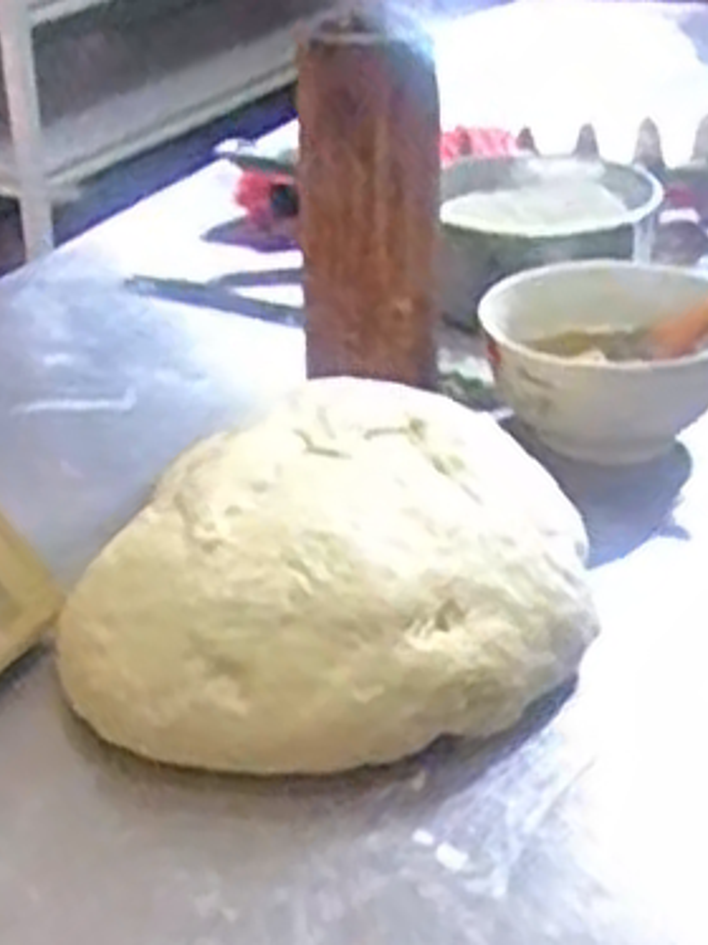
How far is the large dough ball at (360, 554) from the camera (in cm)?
73.1
